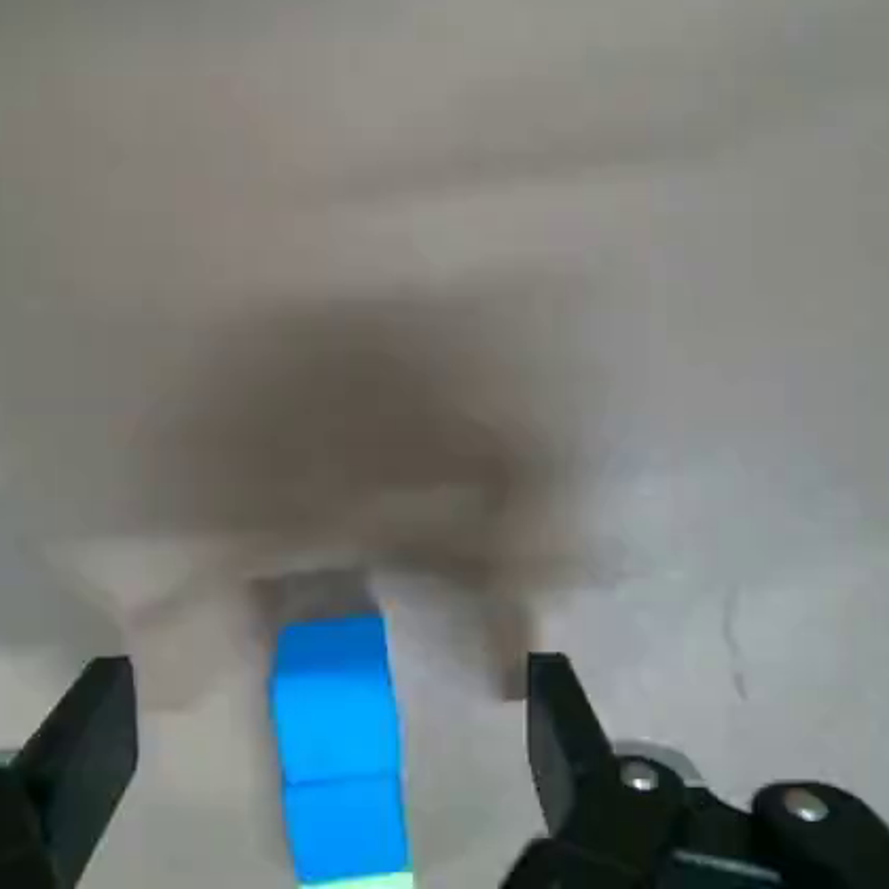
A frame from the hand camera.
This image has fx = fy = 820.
The camera is separated from the blue cube @ <331, 718> by 13.6 cm.
